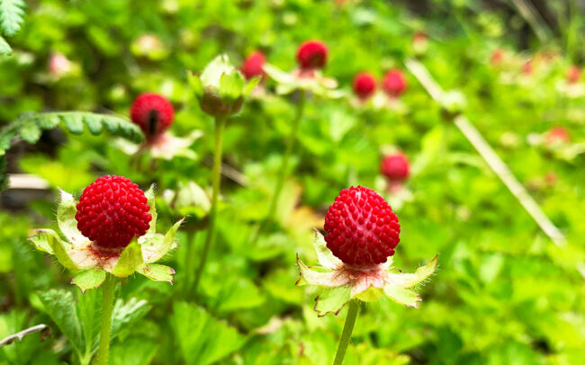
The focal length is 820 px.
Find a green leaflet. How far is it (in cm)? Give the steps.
Position in the image: (64, 316)
Edges: (50, 289), (83, 352)
Span in the image = √((83 - 50)² + (352 - 289)²) = 71 px
Physical span ≈ 1.1 cm
Depth = focal length · physical span / span in the image = 820 · 1.1 / 71 = 12.7 cm
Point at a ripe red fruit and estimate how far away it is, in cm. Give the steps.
Position in the image: (361, 227)
Edges: (345, 189), (376, 263)
Span in the image = √((376 - 345)² + (263 - 189)²) = 80 px
Physical span ≈ 1.2 cm
Depth = focal length · physical span / span in the image = 820 · 1.2 / 80 = 12.3 cm
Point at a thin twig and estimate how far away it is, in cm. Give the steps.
Position in the image: (490, 156)
Edges: (409, 59), (563, 244)
Span in the image = √((563 - 409)² + (244 - 59)²) = 241 px
Physical span ≈ 8.1 cm
Depth = focal length · physical span / span in the image = 820 · 8.1 / 241 = 27.6 cm
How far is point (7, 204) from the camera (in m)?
0.224
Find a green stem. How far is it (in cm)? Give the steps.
Position in the image: (213, 195)
Edges: (193, 292), (222, 118)
Span in the image = √((222 - 193)² + (292 - 118)²) = 176 px
Physical span ≈ 3.2 cm
Depth = focal length · physical span / span in the image = 820 · 3.2 / 176 = 14.9 cm
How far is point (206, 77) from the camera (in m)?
0.142
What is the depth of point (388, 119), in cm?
28.1
